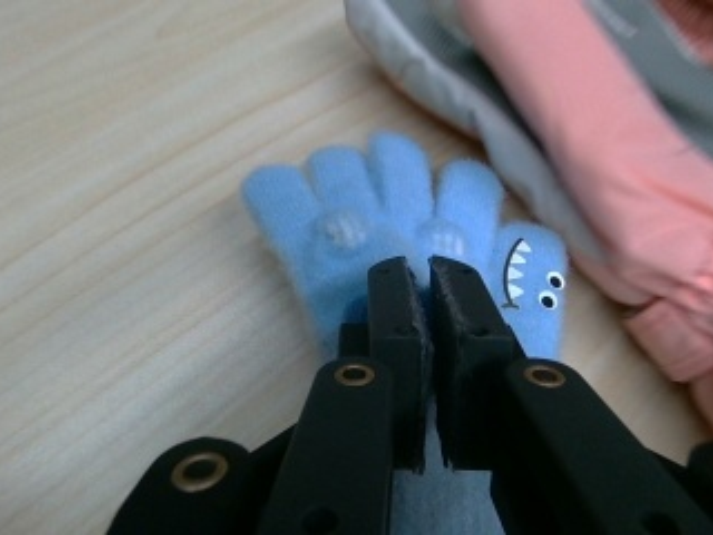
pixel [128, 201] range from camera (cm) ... 15.8
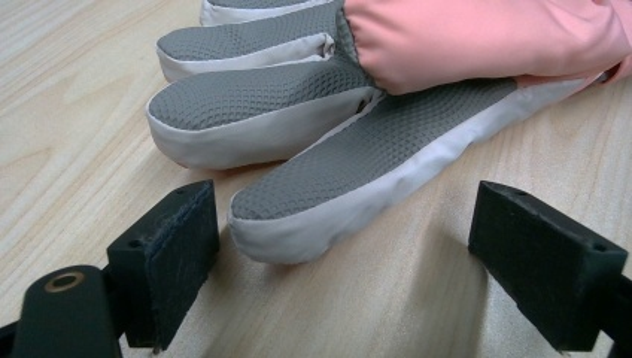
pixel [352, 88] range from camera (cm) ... 9.8
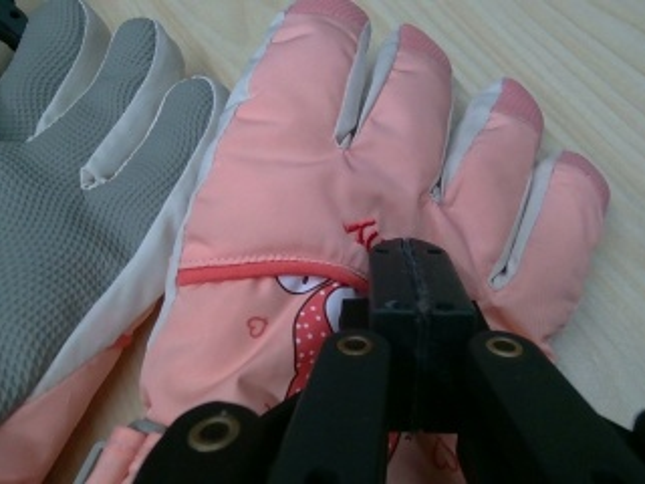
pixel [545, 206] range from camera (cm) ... 11.0
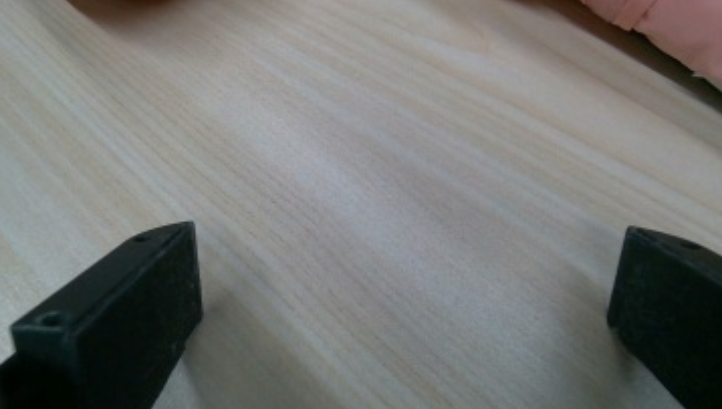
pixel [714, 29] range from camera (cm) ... 11.0
